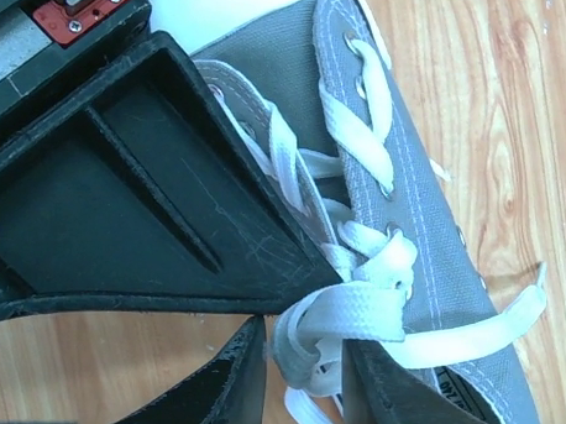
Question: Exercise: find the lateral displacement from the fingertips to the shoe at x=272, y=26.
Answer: Left 0.4 in.

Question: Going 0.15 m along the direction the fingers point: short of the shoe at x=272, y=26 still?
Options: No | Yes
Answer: No

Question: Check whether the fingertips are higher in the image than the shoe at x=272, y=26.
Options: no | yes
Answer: no

